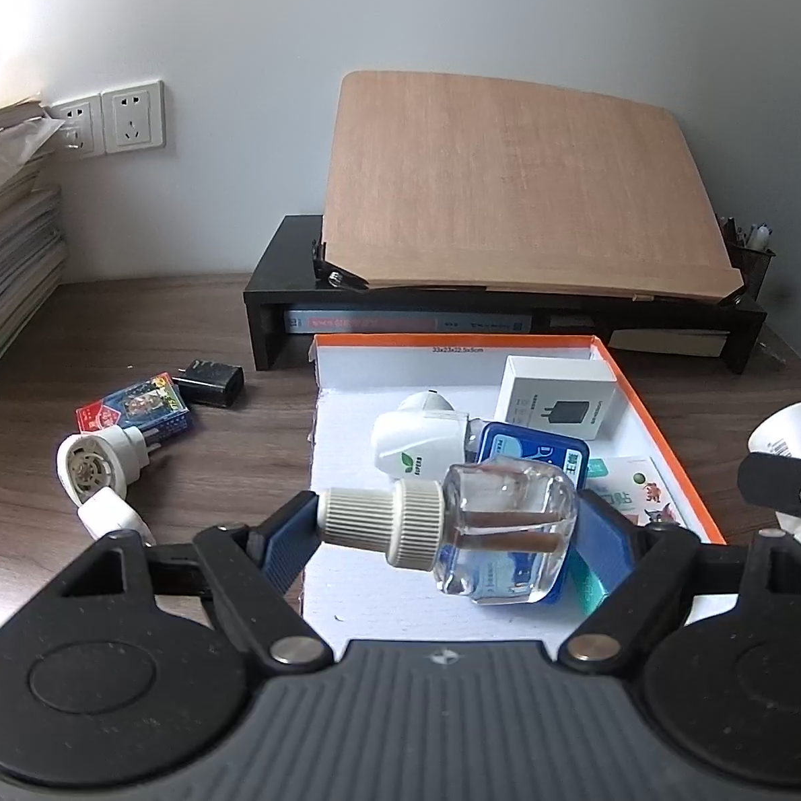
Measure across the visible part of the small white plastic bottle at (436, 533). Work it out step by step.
True span ~ 6.9 cm
Endpoints: (323, 539), (573, 526)
Span in the image = sqrt((573 - 323)**2 + (539 - 526)**2) = 250 px
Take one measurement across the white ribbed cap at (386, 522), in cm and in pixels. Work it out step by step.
True span ~ 3.4 cm
Endpoints: (318, 518), (442, 526)
Span in the image = sqrt((442 - 318)**2 + (526 - 518)**2) = 124 px
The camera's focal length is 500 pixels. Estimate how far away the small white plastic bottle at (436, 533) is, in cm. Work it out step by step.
Depth = focal length * true span / span in the image = 500 * 6.9 / 250 = 13.8 cm
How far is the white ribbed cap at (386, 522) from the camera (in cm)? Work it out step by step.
Depth = focal length * true span / span in the image = 500 * 3.4 / 124 = 13.7 cm
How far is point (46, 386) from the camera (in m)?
0.365
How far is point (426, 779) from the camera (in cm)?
3.9
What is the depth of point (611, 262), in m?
0.403
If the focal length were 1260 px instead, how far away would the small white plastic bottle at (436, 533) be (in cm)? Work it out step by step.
Depth = focal length * true span / span in the image = 1260 * 6.9 / 250 = 34.8 cm
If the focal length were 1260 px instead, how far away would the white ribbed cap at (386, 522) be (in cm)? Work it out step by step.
Depth = focal length * true span / span in the image = 1260 * 3.4 / 124 = 34.5 cm
